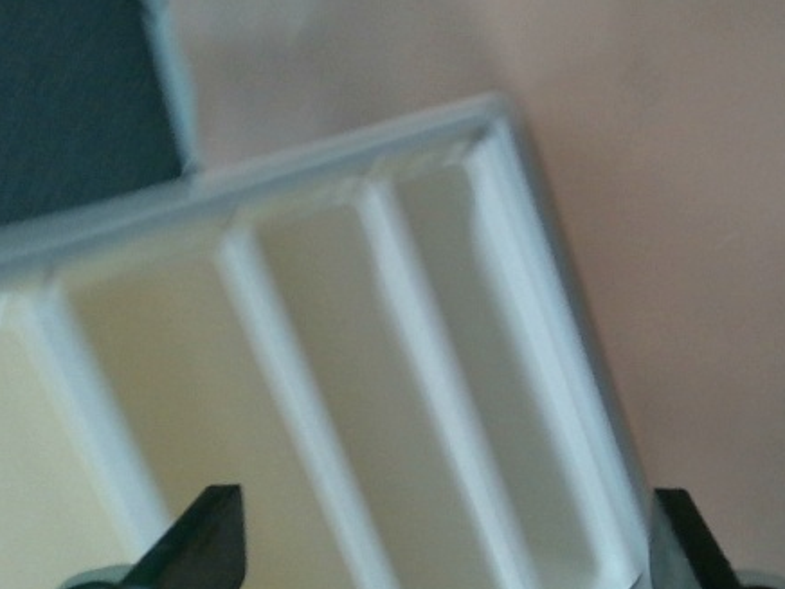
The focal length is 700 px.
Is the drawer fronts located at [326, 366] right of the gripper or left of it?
Left
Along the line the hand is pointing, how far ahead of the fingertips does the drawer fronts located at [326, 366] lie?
Roughly 12.5 centimetres
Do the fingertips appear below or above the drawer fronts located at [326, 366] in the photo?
Below
